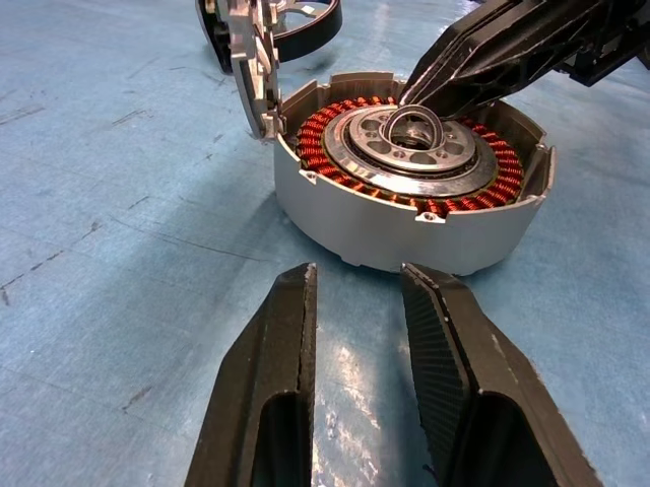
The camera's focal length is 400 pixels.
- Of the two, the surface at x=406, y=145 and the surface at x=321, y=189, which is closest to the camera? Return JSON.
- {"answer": "surface at x=321, y=189"}
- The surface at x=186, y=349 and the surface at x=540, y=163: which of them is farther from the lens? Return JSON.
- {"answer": "surface at x=540, y=163"}
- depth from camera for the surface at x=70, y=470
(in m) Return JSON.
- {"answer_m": 0.083}
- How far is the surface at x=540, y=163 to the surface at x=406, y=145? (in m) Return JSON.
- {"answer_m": 0.045}
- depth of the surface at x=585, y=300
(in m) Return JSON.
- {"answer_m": 0.130}
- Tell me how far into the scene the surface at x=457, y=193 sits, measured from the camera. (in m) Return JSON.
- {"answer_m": 0.121}
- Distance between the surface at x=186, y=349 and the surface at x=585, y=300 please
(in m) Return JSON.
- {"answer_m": 0.125}
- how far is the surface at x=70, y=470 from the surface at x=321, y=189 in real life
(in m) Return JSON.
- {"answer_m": 0.085}
